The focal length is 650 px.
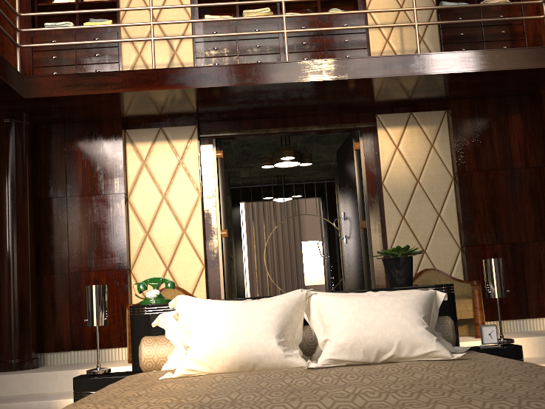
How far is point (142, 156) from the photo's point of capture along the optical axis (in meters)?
5.43

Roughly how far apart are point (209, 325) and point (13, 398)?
2513 millimetres

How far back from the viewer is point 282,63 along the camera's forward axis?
15.7 ft

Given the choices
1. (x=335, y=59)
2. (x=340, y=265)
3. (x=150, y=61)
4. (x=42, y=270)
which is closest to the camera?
(x=335, y=59)

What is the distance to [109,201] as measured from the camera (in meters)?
5.27

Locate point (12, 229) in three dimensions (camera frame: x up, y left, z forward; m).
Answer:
(-0.19, 1.92, 4.86)

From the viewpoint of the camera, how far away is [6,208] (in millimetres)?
4876

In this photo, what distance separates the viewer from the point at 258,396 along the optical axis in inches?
64.4

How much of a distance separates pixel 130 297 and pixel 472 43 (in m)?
3.59

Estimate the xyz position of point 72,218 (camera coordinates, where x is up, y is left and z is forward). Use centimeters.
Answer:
(-11, 159, 525)

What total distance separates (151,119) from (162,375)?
3.28 meters

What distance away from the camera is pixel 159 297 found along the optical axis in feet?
10.2

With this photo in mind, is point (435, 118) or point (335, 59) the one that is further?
point (435, 118)

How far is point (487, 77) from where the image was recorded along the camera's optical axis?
491 cm

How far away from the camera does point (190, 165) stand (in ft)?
17.8

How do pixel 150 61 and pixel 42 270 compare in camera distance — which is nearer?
pixel 42 270

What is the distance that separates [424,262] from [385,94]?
1.39m

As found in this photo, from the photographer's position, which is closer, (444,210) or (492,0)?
(444,210)

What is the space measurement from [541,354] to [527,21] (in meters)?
2.91

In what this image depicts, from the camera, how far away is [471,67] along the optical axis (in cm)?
479

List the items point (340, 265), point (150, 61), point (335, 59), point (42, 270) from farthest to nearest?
point (340, 265), point (150, 61), point (42, 270), point (335, 59)

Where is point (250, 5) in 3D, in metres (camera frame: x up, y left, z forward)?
(1.81, 0.20, 6.02)

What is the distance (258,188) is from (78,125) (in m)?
2.47
